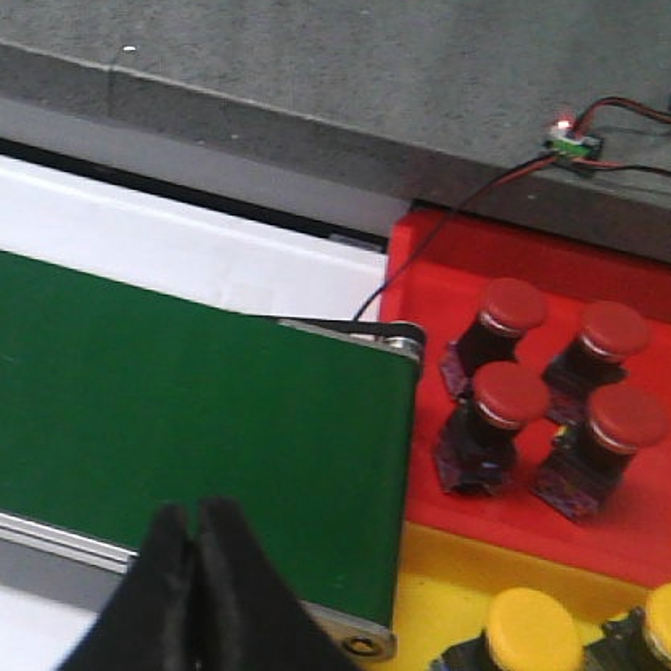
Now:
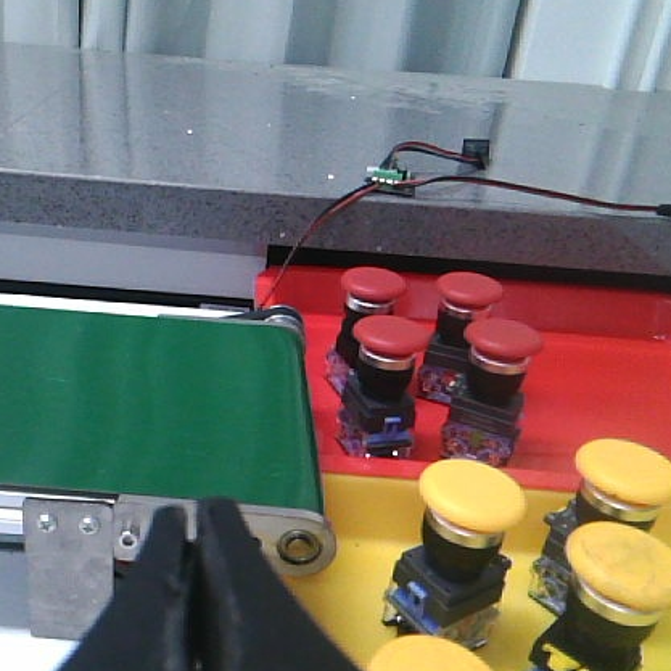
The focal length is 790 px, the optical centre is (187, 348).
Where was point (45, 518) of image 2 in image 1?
hidden
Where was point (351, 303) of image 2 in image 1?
[484, 318]
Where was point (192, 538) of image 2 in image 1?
on the gripper
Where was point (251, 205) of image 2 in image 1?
[408, 158]
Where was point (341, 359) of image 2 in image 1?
[459, 362]
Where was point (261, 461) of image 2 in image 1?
[345, 546]
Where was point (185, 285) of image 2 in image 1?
[319, 212]
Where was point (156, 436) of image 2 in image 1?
[254, 497]
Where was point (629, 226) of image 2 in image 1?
out of view
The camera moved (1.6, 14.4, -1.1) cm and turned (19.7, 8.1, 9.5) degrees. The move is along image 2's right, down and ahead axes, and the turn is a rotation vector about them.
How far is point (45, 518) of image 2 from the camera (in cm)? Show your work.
Match in image 1: hidden, so can't triangulate
Depth by eye: about 29.2 cm
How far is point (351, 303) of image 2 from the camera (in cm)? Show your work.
Match in image 1: (484, 318)
Lens distortion: small
With the camera's turn undone = (484, 318) rotated by (-19.7, -8.1, -9.5) degrees = (384, 551)
Parallax in y = 551 - 303 = 248 px
Pixels from centre = 551 - 348 = 203 px
Depth = (focal length * move down - pixels from centre * move ahead) / parallax = (790 * 14.4 - 203 * (-1.1)) / 248 = (11376 - (-223.3)) / 248 = 11599.3 / 248 = 46.8 cm
